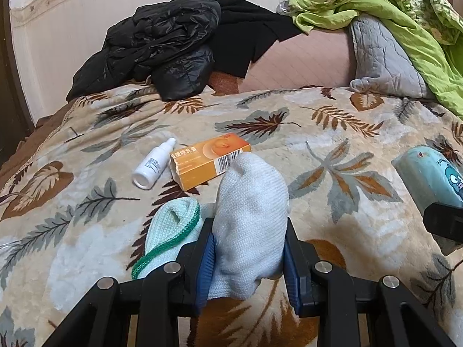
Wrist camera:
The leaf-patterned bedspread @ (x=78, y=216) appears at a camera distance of 8 in.
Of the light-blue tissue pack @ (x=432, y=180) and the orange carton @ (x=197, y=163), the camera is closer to the light-blue tissue pack.
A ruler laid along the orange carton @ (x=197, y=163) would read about 4 in.
